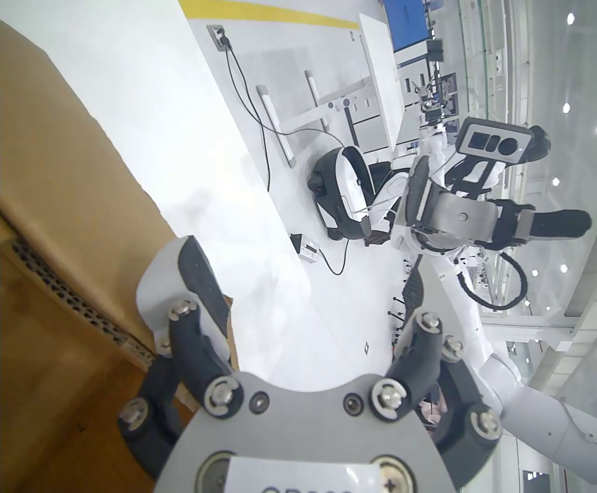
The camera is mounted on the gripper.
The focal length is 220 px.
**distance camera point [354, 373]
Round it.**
7ft.

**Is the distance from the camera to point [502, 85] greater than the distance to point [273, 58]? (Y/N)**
Y.

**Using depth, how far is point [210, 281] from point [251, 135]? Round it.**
4ft.

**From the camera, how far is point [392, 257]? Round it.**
12ft.

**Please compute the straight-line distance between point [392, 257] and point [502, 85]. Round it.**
15ft.

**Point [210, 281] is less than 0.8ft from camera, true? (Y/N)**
Y.

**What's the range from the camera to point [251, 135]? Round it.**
4ft.

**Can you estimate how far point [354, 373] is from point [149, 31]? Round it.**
9ft.

